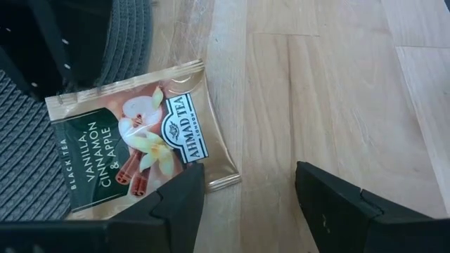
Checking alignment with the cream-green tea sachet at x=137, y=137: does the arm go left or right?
left
